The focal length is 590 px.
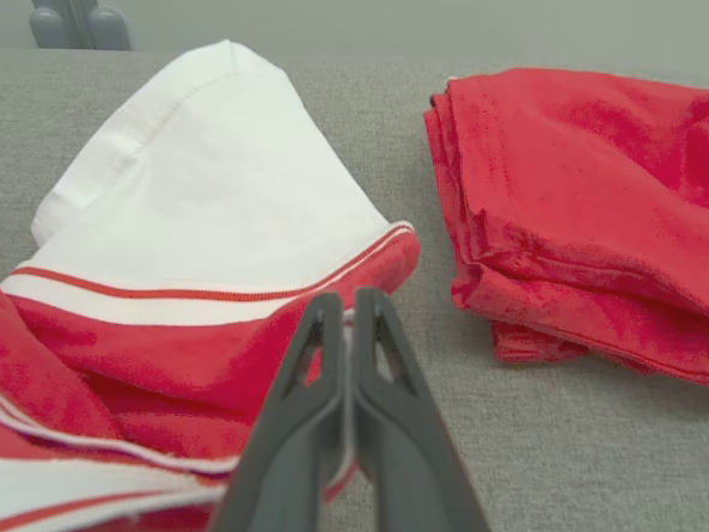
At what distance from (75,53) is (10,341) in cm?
29.5

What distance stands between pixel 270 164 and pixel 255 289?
0.168 ft

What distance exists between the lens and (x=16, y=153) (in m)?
0.28

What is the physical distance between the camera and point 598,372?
0.750 feet

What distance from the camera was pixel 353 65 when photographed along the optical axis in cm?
37.7

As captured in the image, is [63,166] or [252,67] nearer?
[252,67]

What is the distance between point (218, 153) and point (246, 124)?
1.6 cm

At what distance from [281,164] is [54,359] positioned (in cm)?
10.3

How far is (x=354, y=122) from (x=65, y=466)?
245 mm

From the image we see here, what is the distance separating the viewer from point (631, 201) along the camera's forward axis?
0.741ft

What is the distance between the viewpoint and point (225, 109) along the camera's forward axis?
0.22 m

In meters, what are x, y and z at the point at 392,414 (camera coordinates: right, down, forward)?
(0.005, 0.019, 0.077)

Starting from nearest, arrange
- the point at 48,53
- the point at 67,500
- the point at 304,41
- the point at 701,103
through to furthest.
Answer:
the point at 67,500 → the point at 701,103 → the point at 48,53 → the point at 304,41

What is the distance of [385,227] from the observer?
0.20 m

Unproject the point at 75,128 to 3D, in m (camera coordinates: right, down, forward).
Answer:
(-0.147, -0.073, 0.303)

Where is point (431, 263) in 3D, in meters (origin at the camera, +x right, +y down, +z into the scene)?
(0.033, -0.001, 0.257)

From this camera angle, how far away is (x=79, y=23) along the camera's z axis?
67.1 centimetres

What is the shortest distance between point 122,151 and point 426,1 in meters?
0.53

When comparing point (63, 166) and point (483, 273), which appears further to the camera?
point (63, 166)

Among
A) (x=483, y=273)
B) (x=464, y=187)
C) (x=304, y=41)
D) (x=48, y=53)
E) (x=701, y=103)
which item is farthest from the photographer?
(x=304, y=41)

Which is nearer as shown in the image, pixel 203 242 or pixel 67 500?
pixel 67 500

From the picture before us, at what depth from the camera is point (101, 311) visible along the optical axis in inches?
7.36

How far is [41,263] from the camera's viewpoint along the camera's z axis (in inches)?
8.10
